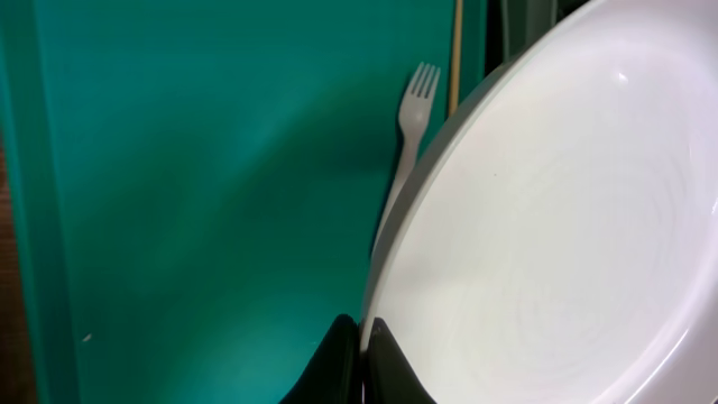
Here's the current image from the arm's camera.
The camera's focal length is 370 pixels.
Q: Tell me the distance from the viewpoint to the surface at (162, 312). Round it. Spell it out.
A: twenty-four centimetres
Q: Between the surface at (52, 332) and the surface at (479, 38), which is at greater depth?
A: the surface at (479, 38)
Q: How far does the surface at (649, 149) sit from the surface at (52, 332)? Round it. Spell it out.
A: thirty centimetres
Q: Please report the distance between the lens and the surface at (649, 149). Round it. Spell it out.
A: eleven centimetres
